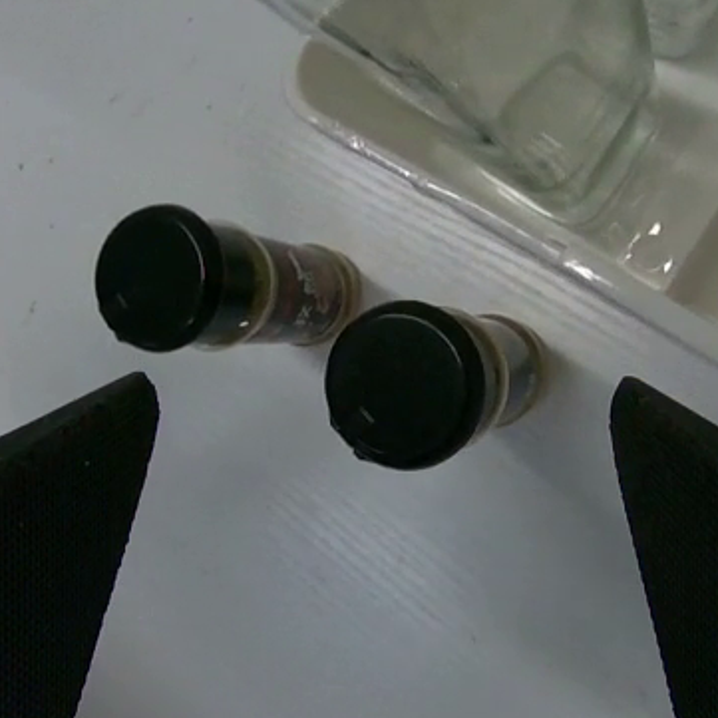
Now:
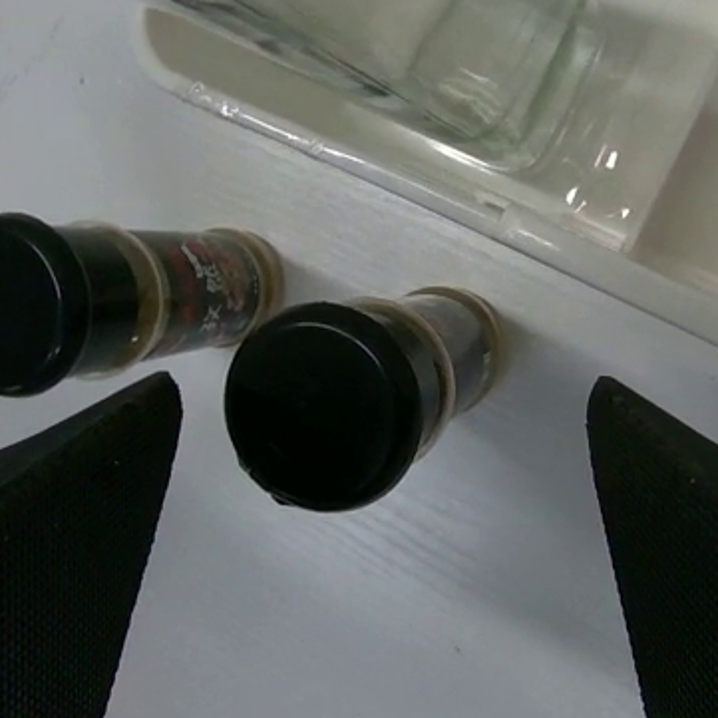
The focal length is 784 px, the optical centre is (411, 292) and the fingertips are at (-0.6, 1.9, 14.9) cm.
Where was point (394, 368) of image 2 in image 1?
[468, 358]
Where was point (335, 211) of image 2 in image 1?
[415, 241]
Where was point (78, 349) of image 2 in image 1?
[208, 320]
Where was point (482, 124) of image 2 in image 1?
[555, 179]
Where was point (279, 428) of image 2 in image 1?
[369, 397]
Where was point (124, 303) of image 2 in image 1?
[243, 290]
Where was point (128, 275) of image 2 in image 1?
[250, 267]
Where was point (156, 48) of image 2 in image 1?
[301, 84]
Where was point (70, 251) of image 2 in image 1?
[215, 239]
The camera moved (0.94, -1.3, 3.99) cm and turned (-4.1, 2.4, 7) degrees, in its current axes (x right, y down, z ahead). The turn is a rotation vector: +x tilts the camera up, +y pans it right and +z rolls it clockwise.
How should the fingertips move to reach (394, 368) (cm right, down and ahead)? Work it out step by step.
Same point in image 1: (468, 358)
Lens distortion: small
With the camera's turn undone = (468, 358) rotated by (4.1, -2.4, -7) degrees = (439, 296)
Disparity in y = 296 − 368 = -72 px
Pixels from centre = 296 − 292 = 4 px
Depth = (focal length × move down − pixels from centre × move ahead) / disparity = (784 × (-1.3) − 4 × 3.99) / (-72) = (-1019.2 − 15.96) / (-72) = -1035.16 / (-72) = 14.4 cm
Right of the camera = (x − centre x) × depth / focal length = (394 − 411) × 14.4 / 784 = -0.3 cm
Down from the camera = (y − centre y) × depth / focal length = (368 − 292) × 14.4 / 784 = 1.4 cm
From the fingertips = (right, down, depth) − fingertips = (-0.3, 1.4, 14.4) − (-0.6, 1.9, 14.9) = (0.3, -0.5, -0.5) cm
Would closing now pinch that exact spot? yes
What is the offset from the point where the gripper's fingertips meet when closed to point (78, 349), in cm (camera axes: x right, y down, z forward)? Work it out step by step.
Same point in image 1: (208, 320)
Lens distortion: small
With the camera's turn undone = (208, 320) rotated by (4.1, -2.4, -7) degrees = (174, 291)
Disparity in x = 174 − 78 = 96 px
Pixels from centre = 174 − 411 = -237 px
Depth = (focal length × move right − pixels from centre × move ahead) / disparity = (784 × 0.94 − (-237) × 3.99) / 96 = (736.96 − (-945.63)) / 96 = 1682.59 / 96 = 17.5 cm
Right of the camera = (x − centre x) × depth / focal length = (78 − 411) × 17.5 / 784 = -7.4 cm
Down from the camera = (y − centre y) × depth / focal length = (349 − 292) × 17.5 / 784 = 1.3 cm
From the fingertips = (right, down, depth) − fingertips = (-7.4, 1.3, 17.5) − (-0.6, 1.9, 14.9) = (-6.8, -0.6, 2.6) cm
Would closing now pinch that exact spot? no
